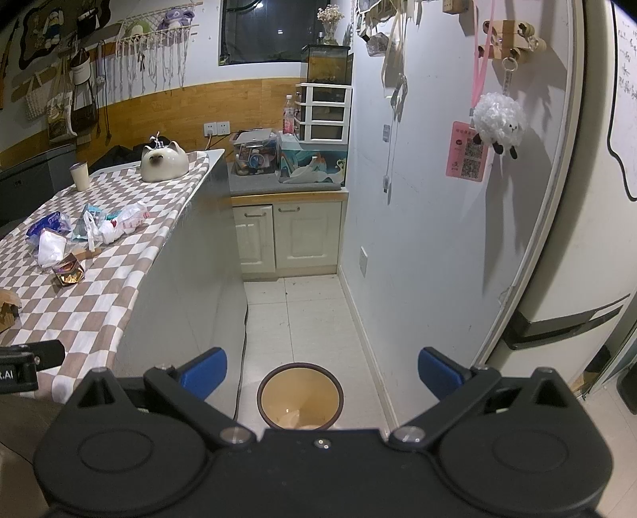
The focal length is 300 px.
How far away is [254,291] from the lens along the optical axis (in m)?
1.531

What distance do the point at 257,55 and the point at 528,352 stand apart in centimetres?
192.3

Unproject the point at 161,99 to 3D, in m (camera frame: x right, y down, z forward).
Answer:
(-1.010, -1.087, 1.382)

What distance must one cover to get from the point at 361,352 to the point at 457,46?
113.5 centimetres

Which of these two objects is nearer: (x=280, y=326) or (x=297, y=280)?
(x=280, y=326)

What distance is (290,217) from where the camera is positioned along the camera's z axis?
55.65 inches

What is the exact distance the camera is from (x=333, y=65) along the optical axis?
106.5 cm

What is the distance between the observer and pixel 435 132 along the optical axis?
57.8cm

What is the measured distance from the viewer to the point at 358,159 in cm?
116.8

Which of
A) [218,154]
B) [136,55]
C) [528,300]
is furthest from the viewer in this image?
[136,55]

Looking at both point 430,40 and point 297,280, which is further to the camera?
point 297,280

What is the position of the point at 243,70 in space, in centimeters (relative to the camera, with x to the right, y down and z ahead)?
(-48.7, -123.1, 141.3)

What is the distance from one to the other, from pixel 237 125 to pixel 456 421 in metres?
1.893

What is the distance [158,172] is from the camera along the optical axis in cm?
77.1

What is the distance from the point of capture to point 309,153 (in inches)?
50.45

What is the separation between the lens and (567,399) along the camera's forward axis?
0.195ft

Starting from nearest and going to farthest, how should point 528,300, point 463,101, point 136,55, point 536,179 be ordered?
point 536,179, point 528,300, point 463,101, point 136,55

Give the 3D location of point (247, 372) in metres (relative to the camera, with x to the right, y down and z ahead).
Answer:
(-0.311, 0.382, 1.115)

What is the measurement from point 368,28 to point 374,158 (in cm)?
53.4

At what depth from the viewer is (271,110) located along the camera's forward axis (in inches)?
62.34

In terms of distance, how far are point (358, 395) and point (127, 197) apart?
103.4 centimetres

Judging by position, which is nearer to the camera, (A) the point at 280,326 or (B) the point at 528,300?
(B) the point at 528,300

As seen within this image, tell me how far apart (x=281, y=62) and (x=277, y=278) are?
1.312 metres
